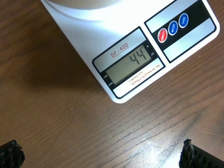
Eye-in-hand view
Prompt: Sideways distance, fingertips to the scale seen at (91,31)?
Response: Left 12 millimetres.

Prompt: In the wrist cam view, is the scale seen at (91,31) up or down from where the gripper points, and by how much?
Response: Up 51 millimetres.

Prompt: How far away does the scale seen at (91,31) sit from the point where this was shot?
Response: 187 millimetres.

